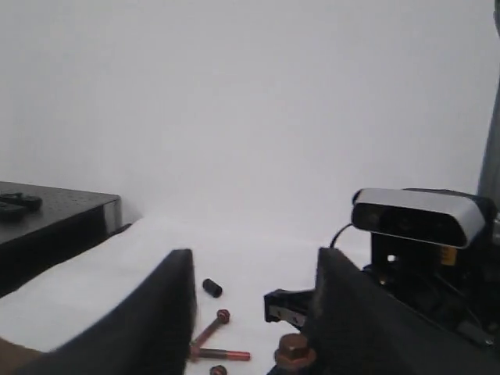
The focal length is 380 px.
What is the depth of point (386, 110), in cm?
77.3
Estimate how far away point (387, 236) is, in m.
0.259
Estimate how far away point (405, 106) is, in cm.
76.3
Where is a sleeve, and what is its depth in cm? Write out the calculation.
Pixel: (212, 288)
Edge pixels: (202, 281), (221, 295)
Size in the image = √((221 − 202)² + (295 − 281)²) = 24 px
True size ≈ 3.9 cm
Distance = focal length × true size / size in the image = 380 × 3.9 / 24 = 61.8 cm
